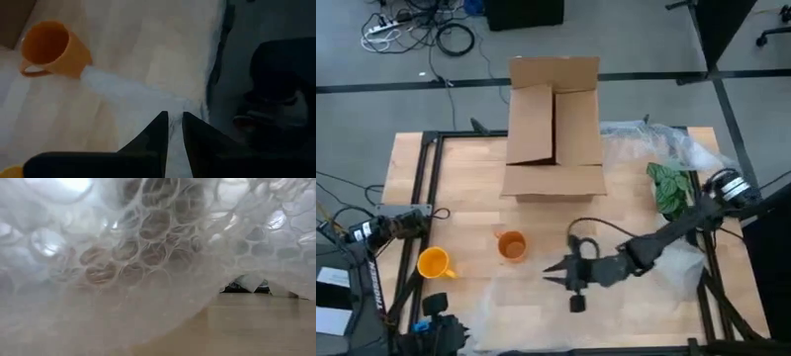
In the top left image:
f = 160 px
Operator: distance gripper fingertips→the bubble wrap at column 174, row 111? No need to be exact.
Robot: 19 cm
